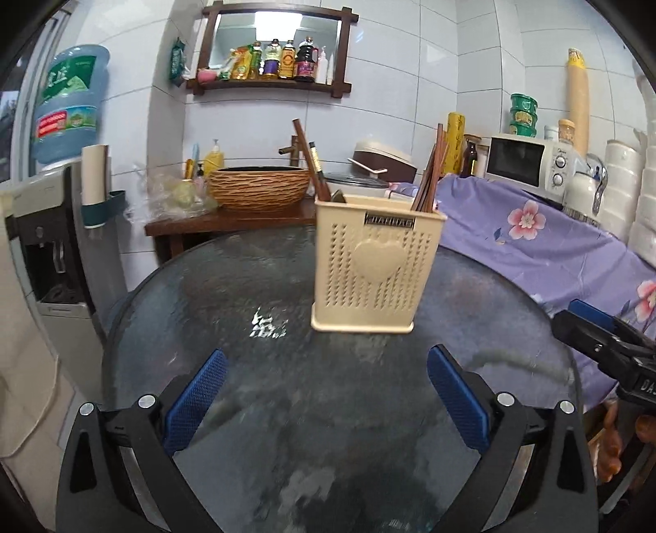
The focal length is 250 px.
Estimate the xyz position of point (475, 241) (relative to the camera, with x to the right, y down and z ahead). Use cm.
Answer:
(51.2, -12.0, 75.7)

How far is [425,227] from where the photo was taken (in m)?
0.248

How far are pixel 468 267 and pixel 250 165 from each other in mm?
1018

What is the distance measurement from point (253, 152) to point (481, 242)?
1041 millimetres

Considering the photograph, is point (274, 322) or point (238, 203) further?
point (238, 203)

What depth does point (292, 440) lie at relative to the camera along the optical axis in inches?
6.93

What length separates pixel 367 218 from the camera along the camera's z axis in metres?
0.243

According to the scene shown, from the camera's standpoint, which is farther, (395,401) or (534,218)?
(534,218)

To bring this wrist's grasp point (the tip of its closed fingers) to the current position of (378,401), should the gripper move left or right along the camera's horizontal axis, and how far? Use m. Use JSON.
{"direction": "right", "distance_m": 0.050}

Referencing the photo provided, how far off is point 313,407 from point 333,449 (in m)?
0.048

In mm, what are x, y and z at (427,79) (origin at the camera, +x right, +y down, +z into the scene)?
(568, -1123, 1026)

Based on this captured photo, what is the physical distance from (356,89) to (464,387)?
1.355 meters

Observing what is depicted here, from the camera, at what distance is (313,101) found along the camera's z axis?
1.000m

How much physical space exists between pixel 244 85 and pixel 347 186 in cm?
71.5

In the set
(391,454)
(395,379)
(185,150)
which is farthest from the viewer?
(185,150)

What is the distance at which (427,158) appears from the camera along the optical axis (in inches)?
49.71

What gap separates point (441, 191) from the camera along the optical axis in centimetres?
109.2

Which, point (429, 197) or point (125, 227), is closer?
point (429, 197)

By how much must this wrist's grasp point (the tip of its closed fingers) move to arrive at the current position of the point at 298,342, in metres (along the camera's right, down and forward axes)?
(-0.034, 0.044, 0.157)

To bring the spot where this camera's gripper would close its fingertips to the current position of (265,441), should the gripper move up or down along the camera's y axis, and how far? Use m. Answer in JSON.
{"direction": "down", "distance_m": 0.102}

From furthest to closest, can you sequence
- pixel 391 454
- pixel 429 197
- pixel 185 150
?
pixel 185 150
pixel 429 197
pixel 391 454

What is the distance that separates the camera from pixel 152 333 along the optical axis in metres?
0.263

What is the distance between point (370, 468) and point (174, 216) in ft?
2.837

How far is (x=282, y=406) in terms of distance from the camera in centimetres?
20.7

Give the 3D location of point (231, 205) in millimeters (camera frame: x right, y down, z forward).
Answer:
(-322, -237, 784)

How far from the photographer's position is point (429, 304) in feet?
1.267

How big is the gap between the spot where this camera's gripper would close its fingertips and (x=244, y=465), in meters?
0.131
